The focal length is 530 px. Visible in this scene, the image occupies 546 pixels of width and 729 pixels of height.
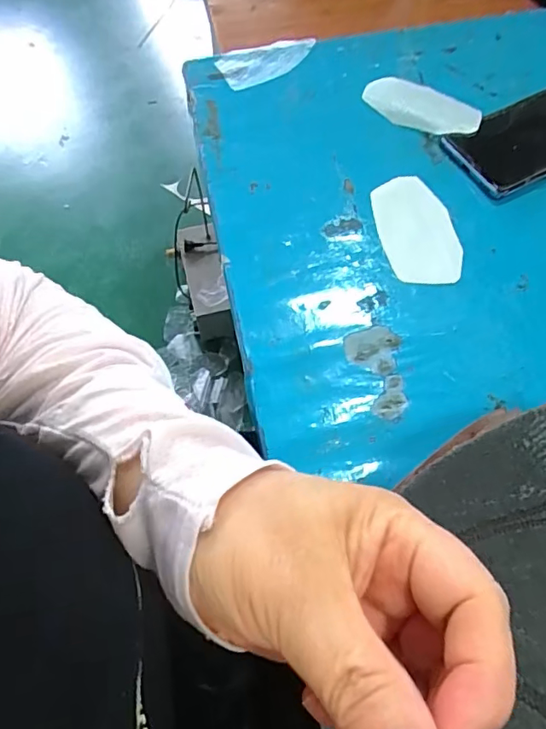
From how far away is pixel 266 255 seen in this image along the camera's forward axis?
373 millimetres

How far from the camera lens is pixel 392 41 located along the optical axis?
49.4cm

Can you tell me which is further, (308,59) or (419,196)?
(308,59)

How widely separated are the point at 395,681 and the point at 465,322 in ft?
0.862

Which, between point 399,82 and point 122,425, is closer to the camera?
point 122,425

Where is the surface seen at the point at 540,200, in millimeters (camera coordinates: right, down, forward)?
(204, -125, 402)

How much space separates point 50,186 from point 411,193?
1.389 m

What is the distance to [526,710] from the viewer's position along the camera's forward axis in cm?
19.2

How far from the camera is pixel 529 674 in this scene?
198 millimetres

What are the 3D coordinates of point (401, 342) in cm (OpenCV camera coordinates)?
(8.4, -1.4, 34.3)

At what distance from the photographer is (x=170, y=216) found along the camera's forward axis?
131.2cm

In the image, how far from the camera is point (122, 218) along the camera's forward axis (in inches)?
54.96

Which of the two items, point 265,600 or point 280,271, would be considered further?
point 280,271

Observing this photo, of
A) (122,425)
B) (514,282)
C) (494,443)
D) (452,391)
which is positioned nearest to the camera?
(122,425)

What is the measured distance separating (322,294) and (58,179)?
1422mm

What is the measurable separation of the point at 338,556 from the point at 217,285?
1.034m

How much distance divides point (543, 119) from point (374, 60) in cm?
15.6

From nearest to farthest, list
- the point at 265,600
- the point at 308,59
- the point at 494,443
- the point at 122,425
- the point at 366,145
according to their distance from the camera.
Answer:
the point at 265,600 → the point at 122,425 → the point at 494,443 → the point at 366,145 → the point at 308,59

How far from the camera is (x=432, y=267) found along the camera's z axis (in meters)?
0.368

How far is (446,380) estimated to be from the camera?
0.332m

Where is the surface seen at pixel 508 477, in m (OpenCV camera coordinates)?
(0.102, 0.049, 0.228)

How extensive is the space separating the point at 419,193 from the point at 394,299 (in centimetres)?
10.1

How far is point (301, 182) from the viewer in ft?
1.326
